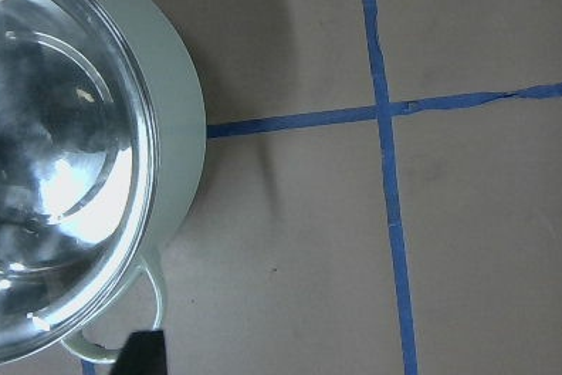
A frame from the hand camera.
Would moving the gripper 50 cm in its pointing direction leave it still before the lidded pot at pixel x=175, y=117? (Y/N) N
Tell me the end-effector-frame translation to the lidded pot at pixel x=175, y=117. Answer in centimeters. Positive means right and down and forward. -9.7, -2.7, 24.1
